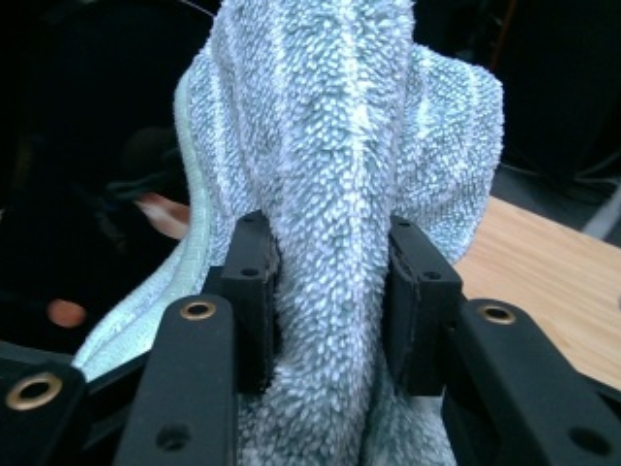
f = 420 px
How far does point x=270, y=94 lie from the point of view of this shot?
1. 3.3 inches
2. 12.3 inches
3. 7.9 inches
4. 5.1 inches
1.
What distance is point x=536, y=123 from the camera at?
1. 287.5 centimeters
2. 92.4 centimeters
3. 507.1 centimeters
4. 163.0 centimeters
4.
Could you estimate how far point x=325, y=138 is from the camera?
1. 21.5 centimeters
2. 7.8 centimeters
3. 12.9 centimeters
2.
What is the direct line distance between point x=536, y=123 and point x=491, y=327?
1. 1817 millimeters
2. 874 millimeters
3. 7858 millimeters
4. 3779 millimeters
1.
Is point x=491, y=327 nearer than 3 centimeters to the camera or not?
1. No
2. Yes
1.
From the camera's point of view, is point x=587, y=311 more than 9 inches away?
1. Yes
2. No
1.
